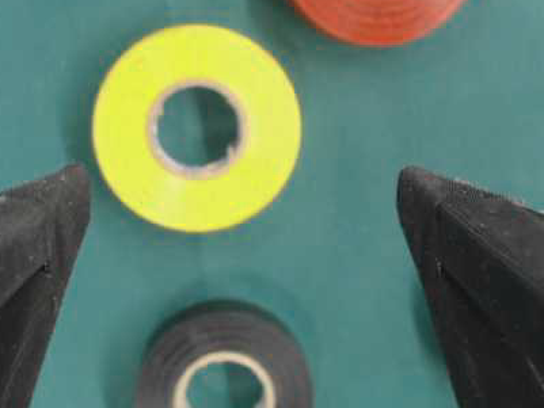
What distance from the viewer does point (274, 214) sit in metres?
0.339

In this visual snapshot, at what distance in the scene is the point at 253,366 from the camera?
330 mm

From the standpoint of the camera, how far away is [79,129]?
32.8cm

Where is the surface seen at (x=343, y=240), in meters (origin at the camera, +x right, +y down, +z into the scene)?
(0.028, 0.014, 0.342)

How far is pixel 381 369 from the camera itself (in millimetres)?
351

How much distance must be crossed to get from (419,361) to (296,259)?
0.065 metres

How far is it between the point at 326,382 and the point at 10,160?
0.499 feet

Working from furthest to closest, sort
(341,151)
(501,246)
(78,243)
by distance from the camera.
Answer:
(341,151)
(78,243)
(501,246)

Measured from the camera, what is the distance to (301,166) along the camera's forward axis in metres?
0.337

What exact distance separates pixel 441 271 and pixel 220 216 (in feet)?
0.588

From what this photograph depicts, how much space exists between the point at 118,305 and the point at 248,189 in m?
0.072

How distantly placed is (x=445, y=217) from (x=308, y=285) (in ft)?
0.679

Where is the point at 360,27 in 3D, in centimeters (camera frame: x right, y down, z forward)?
(3.2, -6.4, 31.2)

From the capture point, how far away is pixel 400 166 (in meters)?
0.340

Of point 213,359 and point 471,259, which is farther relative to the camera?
point 213,359

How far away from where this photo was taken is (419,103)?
337 mm

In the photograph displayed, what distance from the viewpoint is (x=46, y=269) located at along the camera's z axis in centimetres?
13.7

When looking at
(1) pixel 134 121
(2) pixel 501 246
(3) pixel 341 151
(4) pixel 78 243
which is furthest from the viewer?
(3) pixel 341 151

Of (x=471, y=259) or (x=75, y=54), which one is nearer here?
(x=471, y=259)

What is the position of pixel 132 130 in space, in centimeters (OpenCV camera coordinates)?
(-5.1, -2.7, 31.2)

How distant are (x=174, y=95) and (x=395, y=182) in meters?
0.093

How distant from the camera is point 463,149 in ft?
1.119

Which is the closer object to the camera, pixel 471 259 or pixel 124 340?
pixel 471 259
